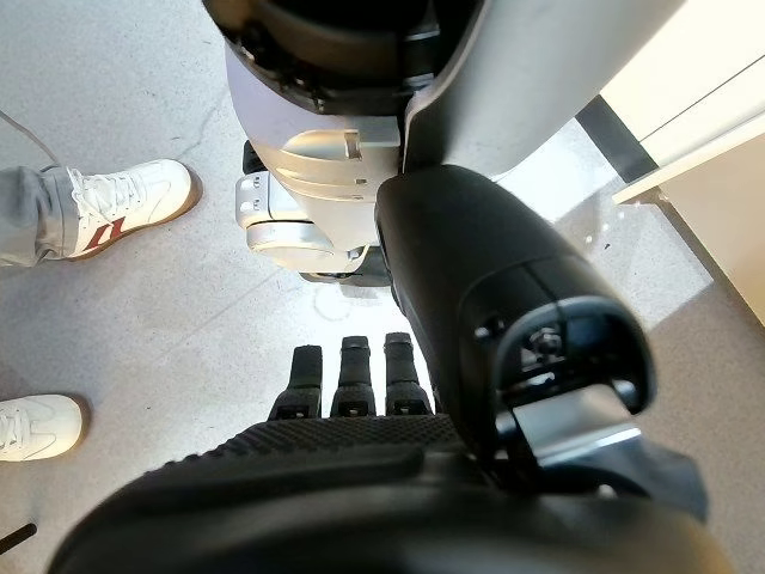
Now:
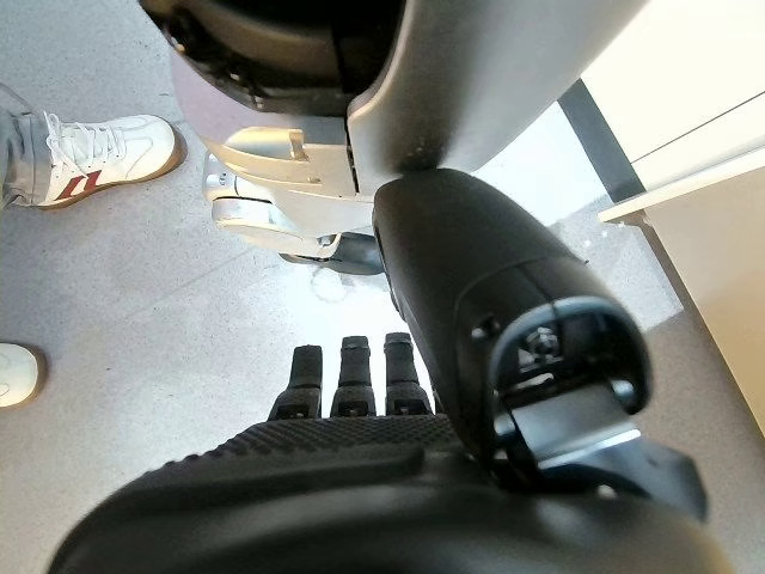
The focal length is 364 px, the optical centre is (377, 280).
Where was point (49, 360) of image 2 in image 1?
[91, 406]
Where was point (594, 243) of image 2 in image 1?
[612, 226]
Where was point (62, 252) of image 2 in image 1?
[94, 300]
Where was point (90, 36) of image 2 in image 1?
[99, 92]
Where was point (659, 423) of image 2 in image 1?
[707, 401]
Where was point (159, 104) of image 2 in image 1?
[171, 148]
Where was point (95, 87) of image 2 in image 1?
[109, 140]
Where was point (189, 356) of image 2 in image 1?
[225, 387]
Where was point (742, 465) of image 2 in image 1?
out of view
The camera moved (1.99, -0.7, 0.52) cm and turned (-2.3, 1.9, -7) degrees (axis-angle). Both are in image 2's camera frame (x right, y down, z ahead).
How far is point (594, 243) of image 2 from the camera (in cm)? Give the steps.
Match in image 1: (612, 226)
Lens distortion: small
Without the rotation = (612, 226) rotated by (2.3, -1.9, 7) degrees = (602, 240)
Shift in x = 602 - 594 = 8 px, too small to triangulate
Depth ≈ 76.3 cm
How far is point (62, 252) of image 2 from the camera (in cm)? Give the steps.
Match in image 1: (94, 300)
Lens distortion: small
Without the rotation = (94, 300) rotated by (2.3, -1.9, 7) degrees = (75, 249)
Shift in x = 75 - 62 = 13 px
Pixels from centre = 75 - 377 = -302 px
Depth = (focal length · move right - pixels from centre · move ahead) / shift = (364 · 1.99 - (-302) · 0.52) / 13 = (724.36 - (-157.04)) / 13 = 881.4 / 13 = 67.8 cm
